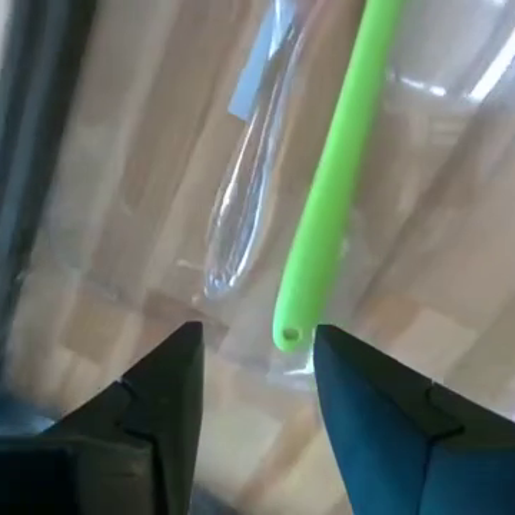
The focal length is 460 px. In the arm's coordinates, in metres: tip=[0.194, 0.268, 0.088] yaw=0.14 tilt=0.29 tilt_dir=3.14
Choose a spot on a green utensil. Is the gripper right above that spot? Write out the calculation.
Green utensil: pixel (331, 200)
Where the gripper would land: (303, 250)
Offset right in the image ≈ 0.009 m
Offset up in the image ≈ 0.021 m
Image right, in the arm's axes = (cos(yaw), sin(yaw)) = (cos(0.14), sin(0.14)) = (0.990, 0.140)
Image up, in the arm's axes = (-sin(yaw), cos(yaw)) = (-0.140, 0.990)
Move = offset right * image right + offset up * image up = 0.009 * (0.990, 0.140) + 0.021 * (-0.140, 0.990) = (0.006, 0.022) m
New position = tip + move = (0.194, 0.268) + (0.006, 0.022) = (0.200, 0.290) m
Length of the move = sqrt(0.006^2 + 0.022^2) = 0.023 m
Lined up (within 0.02 m)? 0.023 >= 0.02, so no
